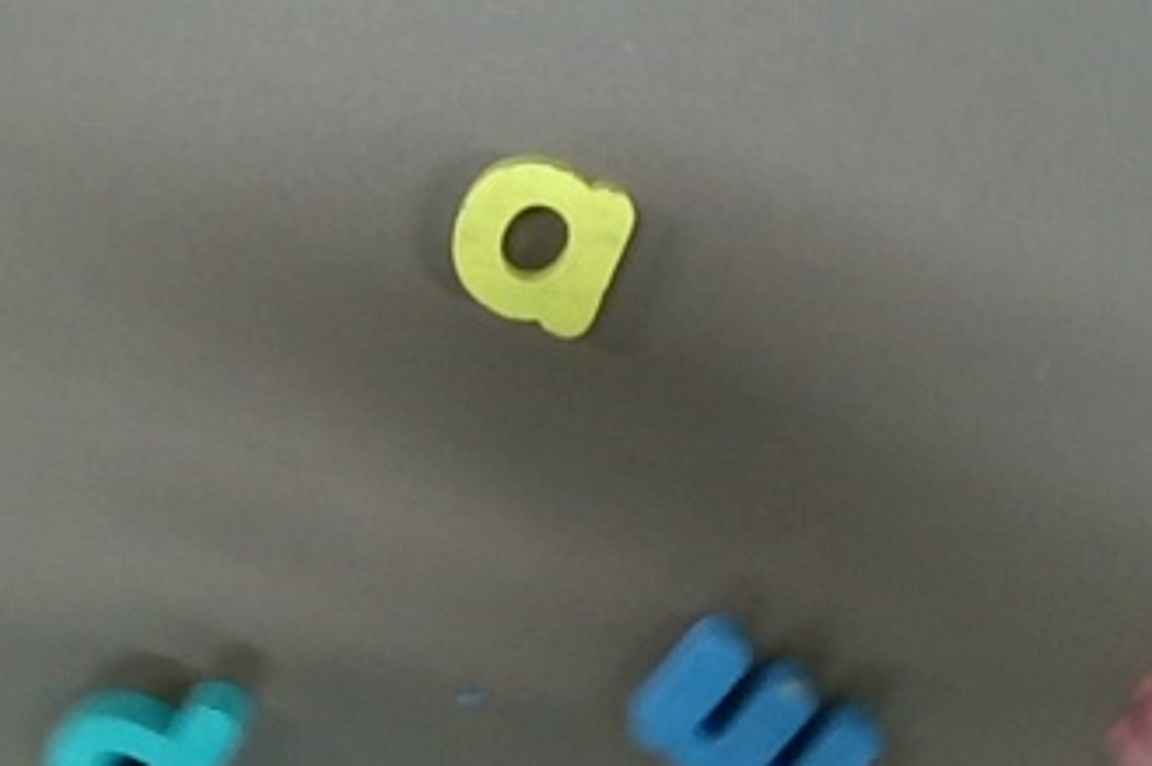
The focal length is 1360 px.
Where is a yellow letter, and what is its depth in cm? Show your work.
Location: (554, 295)
Edges: (459, 210), (614, 275)
Span in pixels = sqrt((614 - 459)^2 + (275 - 210)^2) = 168 px
Physical span ≈ 2.6 cm
Depth = focal length * physical span / span in pixels = 1360 * 2.6 / 168 = 21.0 cm
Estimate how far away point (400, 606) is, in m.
0.228
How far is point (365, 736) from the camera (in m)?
0.234
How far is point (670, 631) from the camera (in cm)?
22.8
